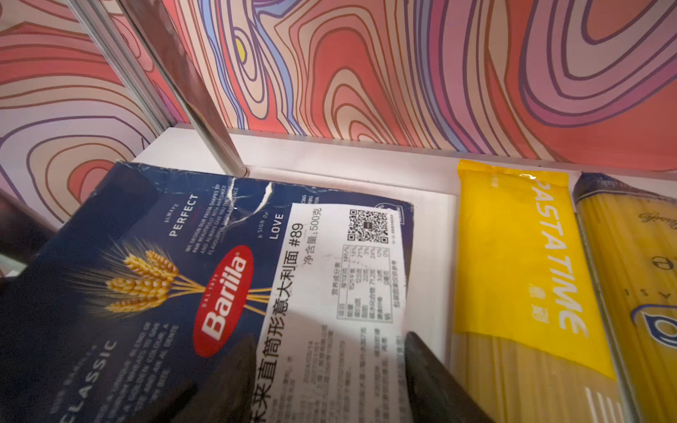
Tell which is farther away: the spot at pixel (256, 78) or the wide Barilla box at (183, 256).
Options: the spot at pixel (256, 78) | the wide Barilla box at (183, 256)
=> the spot at pixel (256, 78)
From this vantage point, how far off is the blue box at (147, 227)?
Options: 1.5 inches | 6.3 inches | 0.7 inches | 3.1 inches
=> 6.3 inches
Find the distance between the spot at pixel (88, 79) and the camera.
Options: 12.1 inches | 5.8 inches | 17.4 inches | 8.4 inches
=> 17.4 inches
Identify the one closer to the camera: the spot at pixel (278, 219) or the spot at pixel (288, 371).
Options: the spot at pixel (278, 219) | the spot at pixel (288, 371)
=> the spot at pixel (288, 371)
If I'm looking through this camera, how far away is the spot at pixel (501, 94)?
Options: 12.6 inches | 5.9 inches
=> 12.6 inches
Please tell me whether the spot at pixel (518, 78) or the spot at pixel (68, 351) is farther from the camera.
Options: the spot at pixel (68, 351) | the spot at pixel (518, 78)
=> the spot at pixel (518, 78)
